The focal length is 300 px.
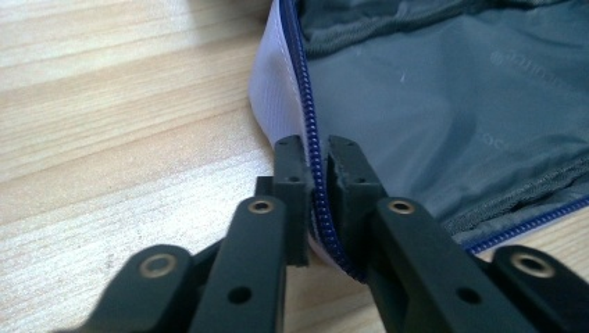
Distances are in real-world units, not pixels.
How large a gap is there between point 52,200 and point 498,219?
160mm

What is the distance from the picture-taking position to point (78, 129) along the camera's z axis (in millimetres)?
111

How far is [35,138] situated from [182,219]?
61mm

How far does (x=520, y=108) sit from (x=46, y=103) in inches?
7.91

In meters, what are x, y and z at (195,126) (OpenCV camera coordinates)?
(-0.039, -0.016, 0.119)

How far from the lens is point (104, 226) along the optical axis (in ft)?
0.333

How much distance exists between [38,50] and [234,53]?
0.077 metres

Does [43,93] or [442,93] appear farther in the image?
[442,93]

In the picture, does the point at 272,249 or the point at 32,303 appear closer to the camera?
the point at 272,249

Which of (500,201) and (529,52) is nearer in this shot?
(500,201)

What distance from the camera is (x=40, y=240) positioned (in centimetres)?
9.7

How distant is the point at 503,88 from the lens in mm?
143

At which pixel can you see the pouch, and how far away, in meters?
(431,104), 0.130 meters

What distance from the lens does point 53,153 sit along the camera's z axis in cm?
10.7

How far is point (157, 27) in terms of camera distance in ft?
0.433

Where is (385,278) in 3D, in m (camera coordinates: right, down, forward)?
(0.022, 0.027, 0.074)

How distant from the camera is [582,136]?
140 mm

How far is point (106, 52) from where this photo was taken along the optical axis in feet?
0.406
